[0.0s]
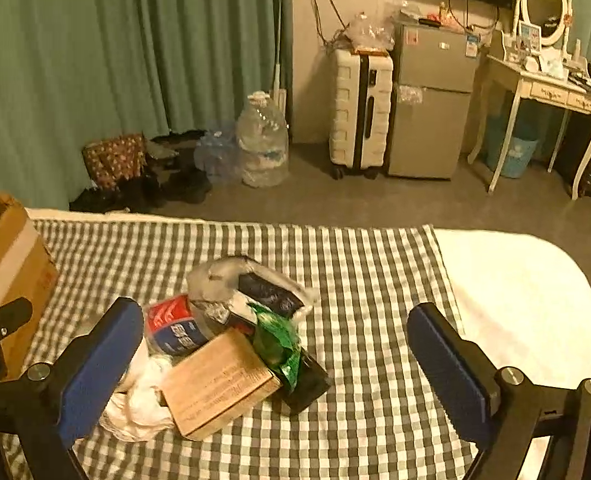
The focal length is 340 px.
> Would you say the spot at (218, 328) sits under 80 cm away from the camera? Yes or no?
Yes.
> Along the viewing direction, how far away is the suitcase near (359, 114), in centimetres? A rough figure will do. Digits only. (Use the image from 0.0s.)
149
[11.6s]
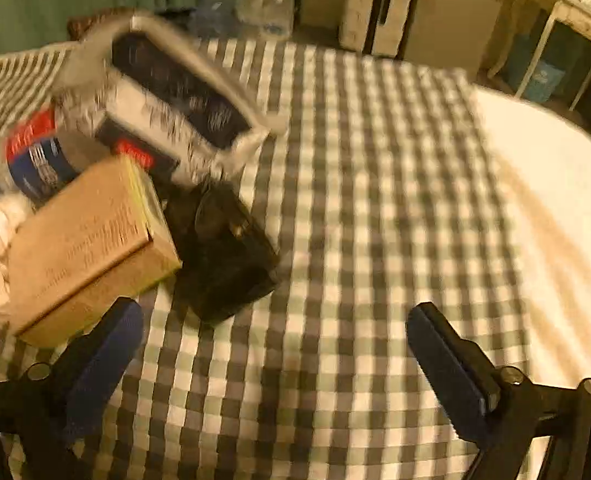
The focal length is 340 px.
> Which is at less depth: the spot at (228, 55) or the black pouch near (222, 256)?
black pouch near (222, 256)
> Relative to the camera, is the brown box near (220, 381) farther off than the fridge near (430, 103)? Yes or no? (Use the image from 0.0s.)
No.
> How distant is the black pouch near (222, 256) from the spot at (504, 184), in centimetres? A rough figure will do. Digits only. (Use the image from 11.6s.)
22
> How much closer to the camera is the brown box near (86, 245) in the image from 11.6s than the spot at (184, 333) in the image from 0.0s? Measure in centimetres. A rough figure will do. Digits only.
17
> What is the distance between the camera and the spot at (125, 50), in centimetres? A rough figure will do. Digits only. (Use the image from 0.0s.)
153
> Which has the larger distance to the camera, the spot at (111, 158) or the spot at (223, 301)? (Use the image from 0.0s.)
spot at (111, 158)
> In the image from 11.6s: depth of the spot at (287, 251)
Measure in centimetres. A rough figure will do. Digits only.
20
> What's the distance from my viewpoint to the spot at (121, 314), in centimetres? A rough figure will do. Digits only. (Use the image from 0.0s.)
9
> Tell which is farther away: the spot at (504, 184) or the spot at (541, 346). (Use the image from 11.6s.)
spot at (504, 184)
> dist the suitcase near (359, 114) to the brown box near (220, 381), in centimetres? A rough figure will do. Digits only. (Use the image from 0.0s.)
144
